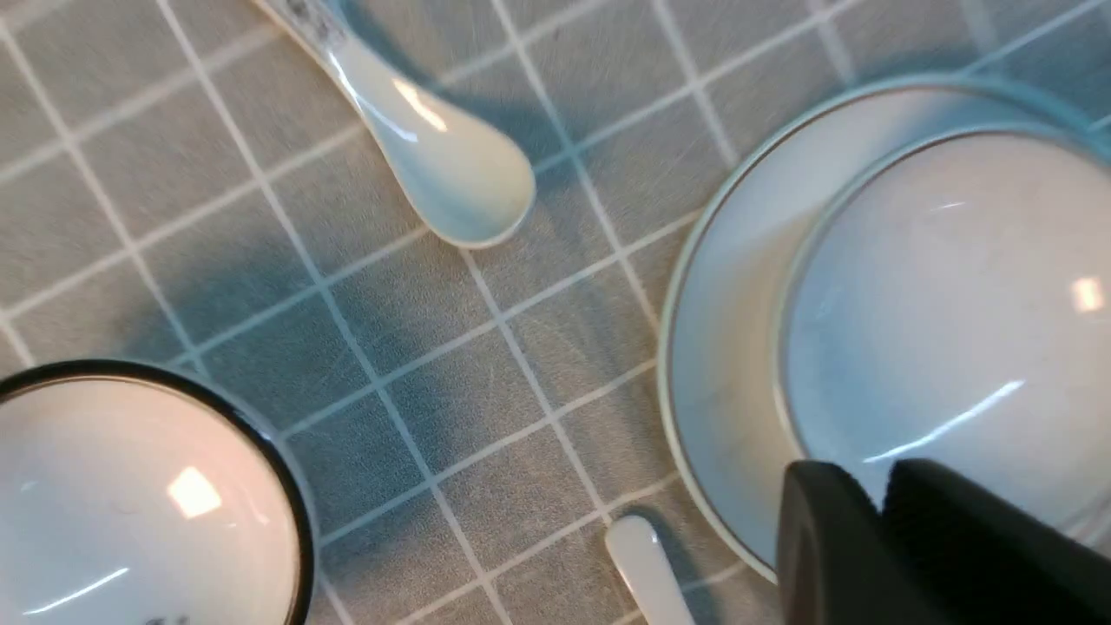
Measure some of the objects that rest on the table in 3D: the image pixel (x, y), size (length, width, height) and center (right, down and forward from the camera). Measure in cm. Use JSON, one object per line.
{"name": "white plate", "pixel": [730, 442], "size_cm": [19.8, 9.1, 1.8], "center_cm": [9.6, -1.8, 27.4]}

